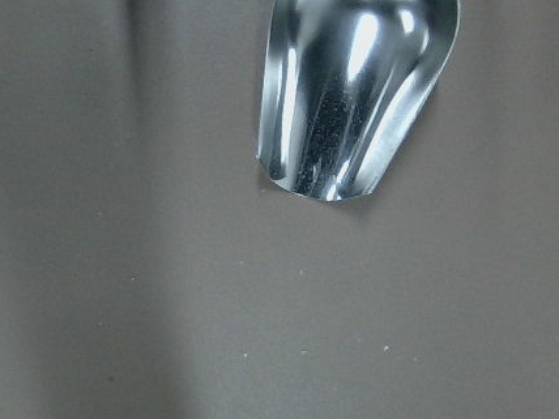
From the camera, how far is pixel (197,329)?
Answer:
35.9 cm
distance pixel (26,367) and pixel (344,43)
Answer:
26.4 cm
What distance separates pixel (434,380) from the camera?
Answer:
36.9 cm
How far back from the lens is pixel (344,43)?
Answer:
33.0 cm
